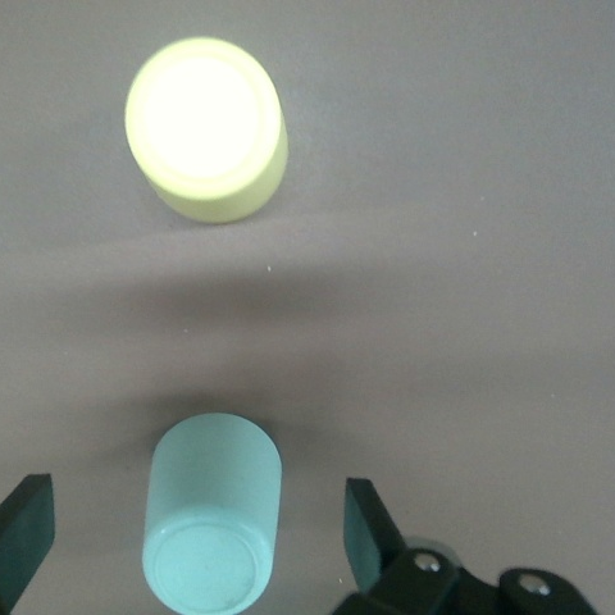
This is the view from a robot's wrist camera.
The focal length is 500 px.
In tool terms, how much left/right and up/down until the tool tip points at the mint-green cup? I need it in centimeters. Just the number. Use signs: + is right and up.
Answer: (0.2, -2.5)
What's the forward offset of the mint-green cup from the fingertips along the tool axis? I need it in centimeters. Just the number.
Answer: 5.0
